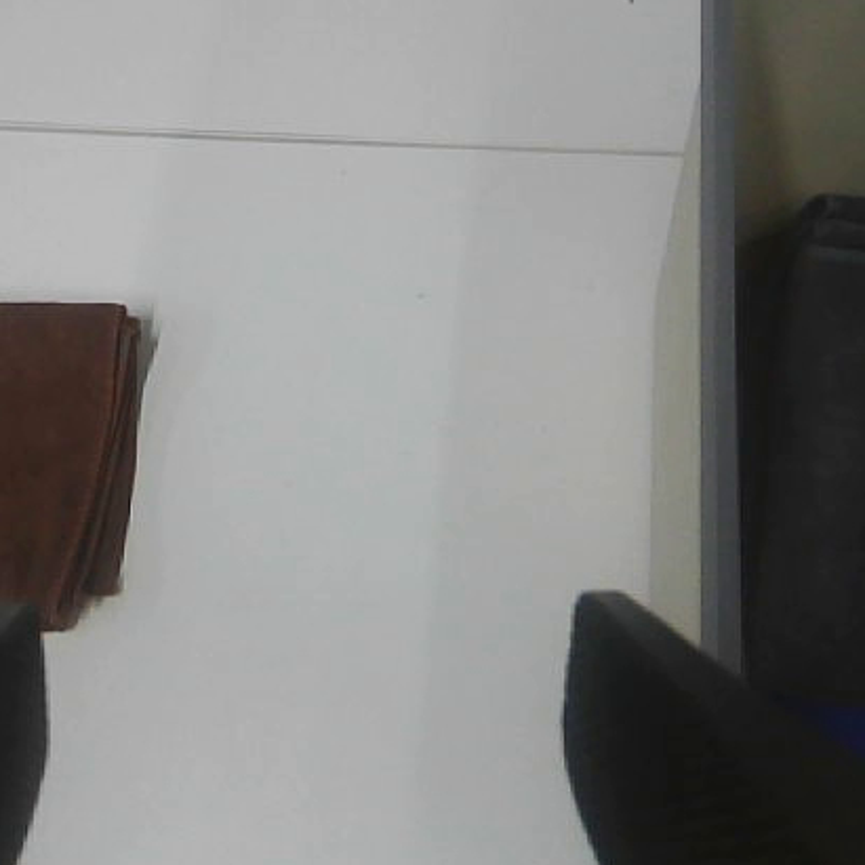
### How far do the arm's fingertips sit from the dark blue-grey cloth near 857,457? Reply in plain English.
Estimated at 35.3 centimeters.

